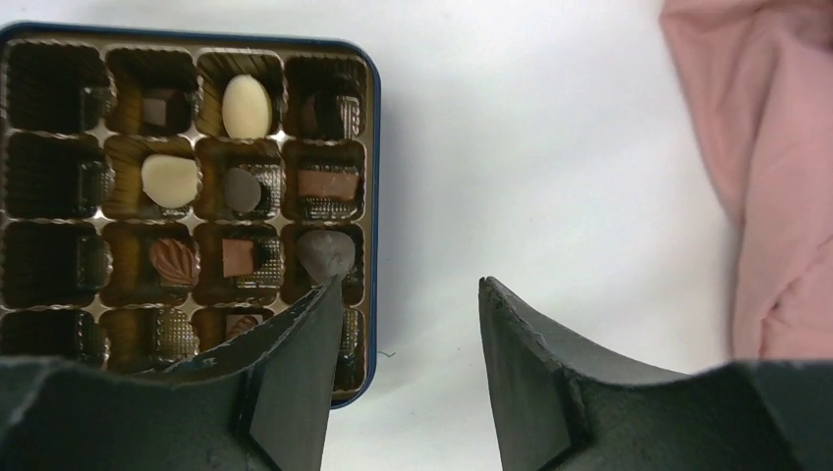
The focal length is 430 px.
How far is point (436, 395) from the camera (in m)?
0.268
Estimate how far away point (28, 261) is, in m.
0.208
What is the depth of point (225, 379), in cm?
6.1
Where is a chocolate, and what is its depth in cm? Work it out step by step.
Pixel: (172, 255)
Edge pixels: (173, 239), (173, 285)
Apparent size = 285 - 239 = 46 px
Actual size ≈ 2.5 cm
Depth = focal length * actual size / apparent size = 430 * 2.5 / 46 = 23.4 cm
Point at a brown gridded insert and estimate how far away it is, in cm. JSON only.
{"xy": [93, 311], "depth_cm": 20.0}
